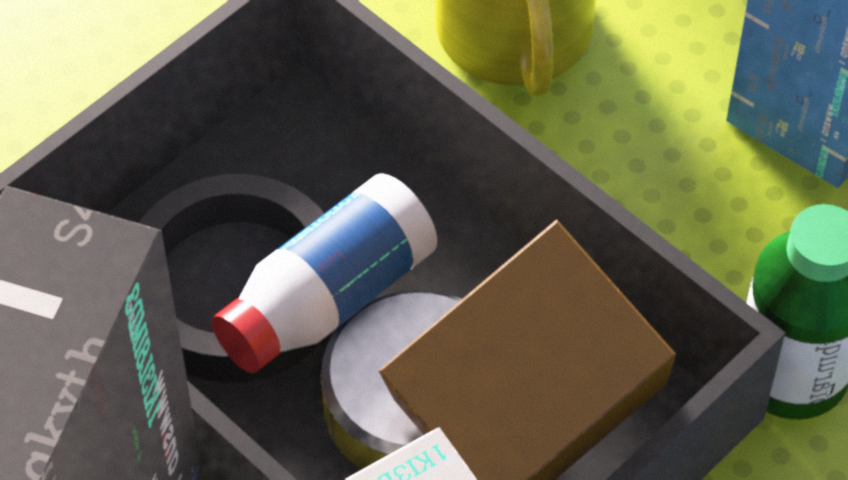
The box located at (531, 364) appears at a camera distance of 926 mm.
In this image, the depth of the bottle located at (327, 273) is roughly 1020 mm.
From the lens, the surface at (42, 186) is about 1061 mm away.
